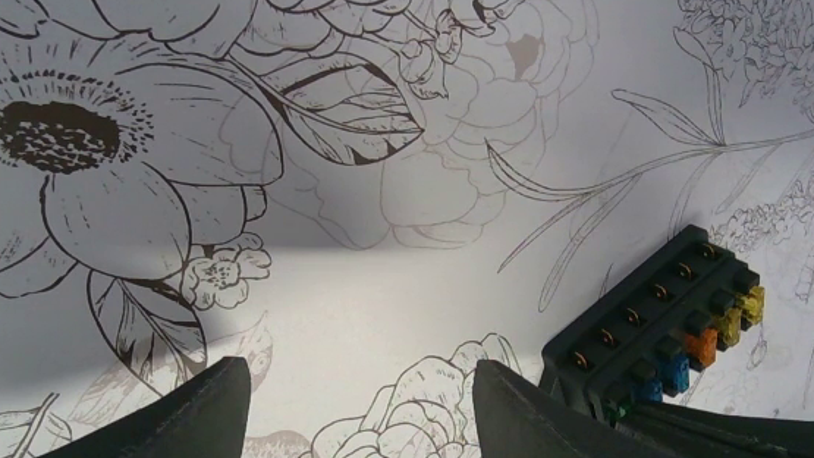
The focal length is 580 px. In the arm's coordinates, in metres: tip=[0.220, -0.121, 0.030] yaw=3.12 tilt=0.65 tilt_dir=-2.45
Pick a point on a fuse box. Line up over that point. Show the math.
Fuse box: at (659, 335)
Going straight down, the gripper lands at: (298, 323)
Gap right in the picture ≈ 0.145 m
Gap up in the picture ≈ -0.034 m
Picture right, in the arm's axes = (cos(yaw), sin(yaw)) = (cos(3.12), sin(3.12)) = (-1.000, 0.022)
Picture up, in the arm's axes = (-sin(yaw), cos(yaw)) = (-0.022, -1.000)
Move = gap right × picture right + gap up × picture up = 0.145 × (-1.000, 0.022) + (-0.034) × (-0.022, -1.000) = (-0.144, 0.037) m
Target = tip + move = (0.220, -0.121) + (-0.144, 0.037) = (0.076, -0.084) m
Distance to move = √((-0.144)² + 0.037²) = 0.149 m
Already lined up (within 0.02 m)? 0.149 ≥ 0.02, so no
